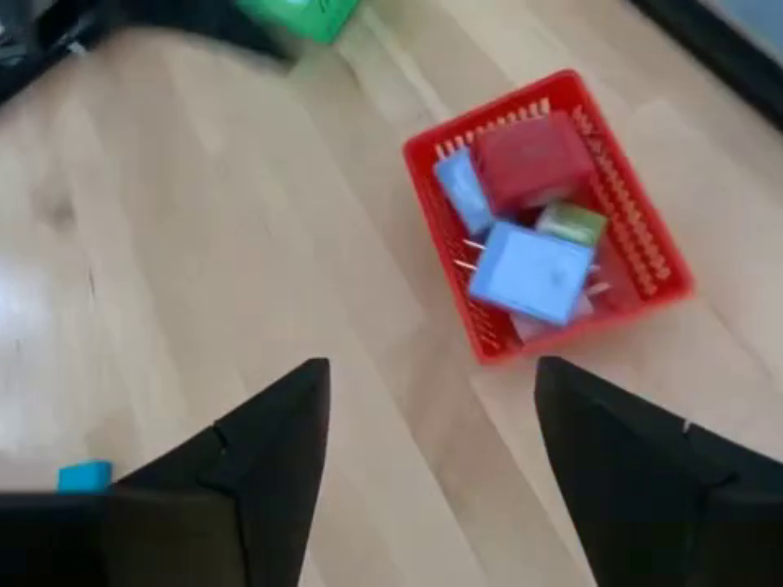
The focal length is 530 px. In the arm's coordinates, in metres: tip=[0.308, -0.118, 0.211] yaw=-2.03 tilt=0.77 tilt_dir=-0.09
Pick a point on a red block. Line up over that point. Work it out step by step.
Red block: pixel (534, 163)
Where the gripper would land: (535, 448)
Offset right in the image ≈ 0.018 m
Offset up in the image ≈ 0.145 m
Image right, in the arm's axes = (cos(yaw), sin(yaw)) = (cos(-2.03), sin(-2.03)) = (-0.443, -0.896)
Image up, in the arm's axes = (-sin(yaw), cos(yaw)) = (0.896, -0.443)
Move = offset right * image right + offset up * image up = 0.018 * (-0.443, -0.896) + 0.145 * (0.896, -0.443) = (0.122, -0.080) m
New position = tip + move = (0.308, -0.118) + (0.122, -0.080) = (0.430, -0.198) m
Length of the move = sqrt(0.122^2 + (-0.080)^2) = 0.146 m
Lined up before moving (within 0.02 m)? 0.146 >= 0.02, so no
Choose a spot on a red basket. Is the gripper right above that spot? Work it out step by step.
Red basket: pixel (650, 279)
Where the gripper would land: (535, 448)
Offset right in the image ≈ 0.072 m
Offset up in the image ≈ 0.088 m
Image right, in the arm's axes = (cos(yaw), sin(yaw)) = (cos(-2.03), sin(-2.03)) = (-0.443, -0.896)
Image up, in the arm's axes = (-sin(yaw), cos(yaw)) = (0.896, -0.443)
Move = offset right * image right + offset up * image up = 0.072 * (-0.443, -0.896) + 0.088 * (0.896, -0.443) = (0.047, -0.103) m
New position = tip + move = (0.308, -0.118) + (0.047, -0.103) = (0.355, -0.221) m
Length of the move = sqrt(0.047^2 + (-0.103)^2) = 0.113 m
Lined up (within 0.02 m)? 0.113 >= 0.02, so no
